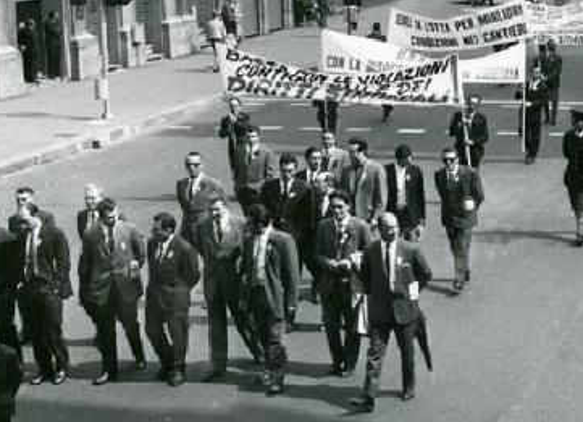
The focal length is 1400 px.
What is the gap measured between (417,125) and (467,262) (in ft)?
42.2

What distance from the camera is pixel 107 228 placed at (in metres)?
11.8

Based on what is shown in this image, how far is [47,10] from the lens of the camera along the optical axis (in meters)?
35.3

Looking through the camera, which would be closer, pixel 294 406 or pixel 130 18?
pixel 294 406

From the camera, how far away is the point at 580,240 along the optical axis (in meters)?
16.4

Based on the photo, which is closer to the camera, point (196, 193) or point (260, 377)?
point (260, 377)

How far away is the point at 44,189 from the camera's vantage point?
840 inches

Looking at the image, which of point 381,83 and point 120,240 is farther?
point 381,83

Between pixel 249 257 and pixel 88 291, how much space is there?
141cm

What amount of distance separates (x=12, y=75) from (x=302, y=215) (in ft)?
65.5

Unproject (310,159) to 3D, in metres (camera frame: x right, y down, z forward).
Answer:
(0.20, -0.54, 14.64)

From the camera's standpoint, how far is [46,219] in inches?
470

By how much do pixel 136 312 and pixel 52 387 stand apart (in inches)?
36.9

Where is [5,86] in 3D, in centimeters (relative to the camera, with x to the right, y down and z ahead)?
(-657, -286, 3211)

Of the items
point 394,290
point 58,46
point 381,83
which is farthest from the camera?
point 58,46

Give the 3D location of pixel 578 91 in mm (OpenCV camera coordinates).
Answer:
(6579, -2734, 32017)

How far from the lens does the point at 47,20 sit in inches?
1361

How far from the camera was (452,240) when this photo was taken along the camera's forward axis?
1459 cm

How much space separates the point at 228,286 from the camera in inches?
470

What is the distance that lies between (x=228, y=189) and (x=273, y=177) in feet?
16.8

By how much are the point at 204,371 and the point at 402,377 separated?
188 cm

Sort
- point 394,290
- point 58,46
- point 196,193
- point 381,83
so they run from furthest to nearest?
point 58,46, point 381,83, point 196,193, point 394,290

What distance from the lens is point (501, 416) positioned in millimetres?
10564
